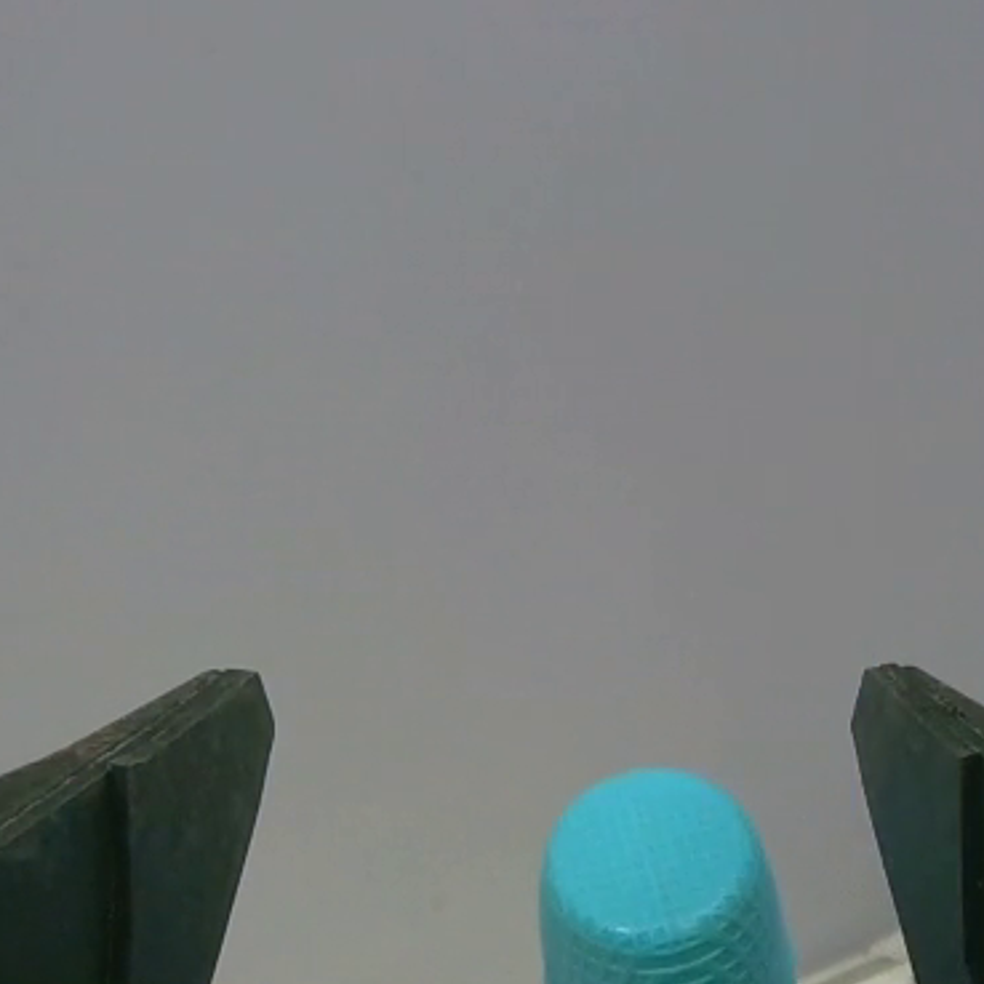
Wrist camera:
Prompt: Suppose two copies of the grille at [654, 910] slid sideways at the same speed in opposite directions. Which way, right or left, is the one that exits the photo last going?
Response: left

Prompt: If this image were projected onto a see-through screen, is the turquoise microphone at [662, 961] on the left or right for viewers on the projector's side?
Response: right

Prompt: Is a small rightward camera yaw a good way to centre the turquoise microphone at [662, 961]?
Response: yes

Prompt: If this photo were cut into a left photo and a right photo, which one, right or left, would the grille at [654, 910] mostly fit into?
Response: right

